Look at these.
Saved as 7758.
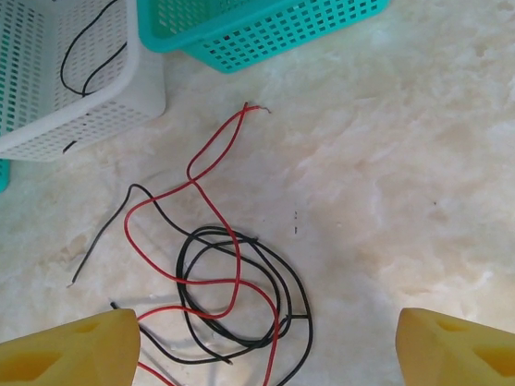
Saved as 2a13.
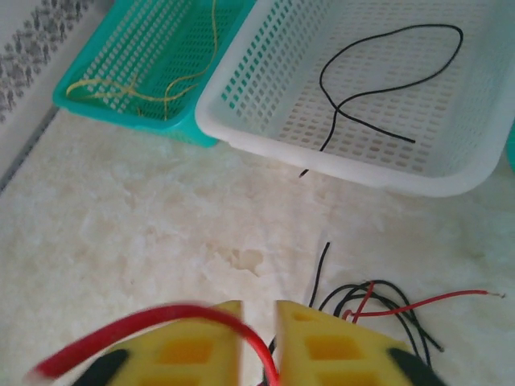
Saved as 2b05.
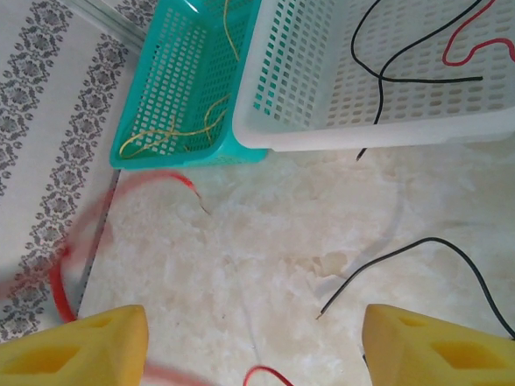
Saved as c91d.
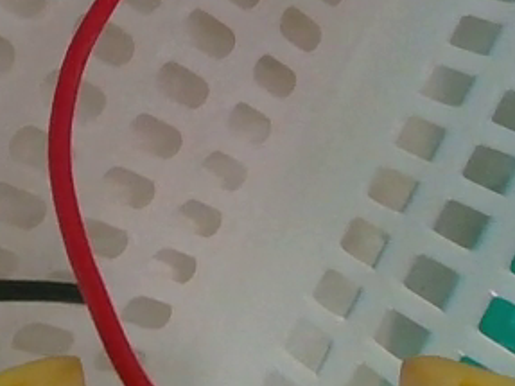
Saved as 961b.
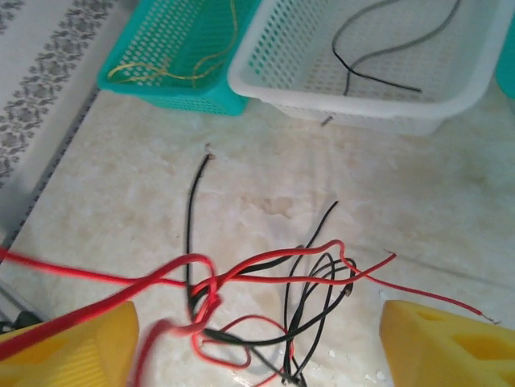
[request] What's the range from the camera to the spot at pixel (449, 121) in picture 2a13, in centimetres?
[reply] 32.5 cm
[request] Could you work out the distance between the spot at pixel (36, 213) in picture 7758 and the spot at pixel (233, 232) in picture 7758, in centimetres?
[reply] 28.9 cm
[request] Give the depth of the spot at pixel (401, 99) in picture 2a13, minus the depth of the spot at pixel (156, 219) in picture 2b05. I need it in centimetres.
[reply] -22.3 cm
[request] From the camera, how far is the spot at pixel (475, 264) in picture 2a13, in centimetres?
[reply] 27.5 cm
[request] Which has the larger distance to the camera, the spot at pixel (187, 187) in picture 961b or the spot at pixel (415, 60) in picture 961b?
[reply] the spot at pixel (187, 187) in picture 961b
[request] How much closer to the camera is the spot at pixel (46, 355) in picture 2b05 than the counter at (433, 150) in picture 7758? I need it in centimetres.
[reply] 24.1 cm
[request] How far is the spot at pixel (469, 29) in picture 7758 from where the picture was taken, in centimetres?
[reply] 32.8 cm
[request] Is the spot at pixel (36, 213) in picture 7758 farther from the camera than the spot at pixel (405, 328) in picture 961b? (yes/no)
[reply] yes
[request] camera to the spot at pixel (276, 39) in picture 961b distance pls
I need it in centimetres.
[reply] 41.5 cm
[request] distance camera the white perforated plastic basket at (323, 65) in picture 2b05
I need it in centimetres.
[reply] 41.6 cm
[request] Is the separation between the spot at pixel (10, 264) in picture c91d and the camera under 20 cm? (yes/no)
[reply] yes
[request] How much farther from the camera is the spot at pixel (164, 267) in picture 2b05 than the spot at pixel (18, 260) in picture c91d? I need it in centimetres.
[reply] 41.7 cm
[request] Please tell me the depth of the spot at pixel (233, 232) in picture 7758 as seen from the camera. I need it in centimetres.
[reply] 35.4 cm
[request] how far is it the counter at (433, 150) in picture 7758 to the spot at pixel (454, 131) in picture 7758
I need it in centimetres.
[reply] 2.4 cm
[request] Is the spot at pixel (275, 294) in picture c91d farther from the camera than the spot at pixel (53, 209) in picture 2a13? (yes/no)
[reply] no
